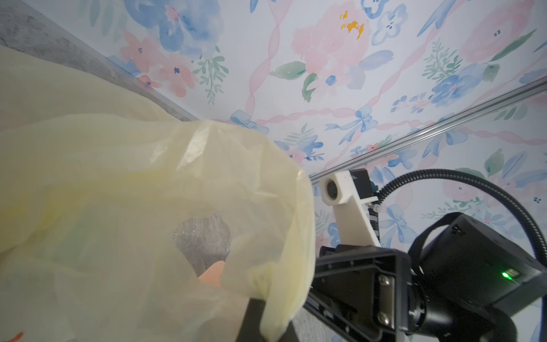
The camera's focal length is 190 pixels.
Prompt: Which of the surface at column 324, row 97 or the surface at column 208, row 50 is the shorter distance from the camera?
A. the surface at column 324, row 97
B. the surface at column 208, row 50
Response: B

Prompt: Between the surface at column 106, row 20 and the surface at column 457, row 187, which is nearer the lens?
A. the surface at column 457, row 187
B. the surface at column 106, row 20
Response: B

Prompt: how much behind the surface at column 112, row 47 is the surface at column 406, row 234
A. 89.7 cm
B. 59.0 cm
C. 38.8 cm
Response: C

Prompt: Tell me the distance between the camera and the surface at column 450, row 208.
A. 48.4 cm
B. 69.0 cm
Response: B

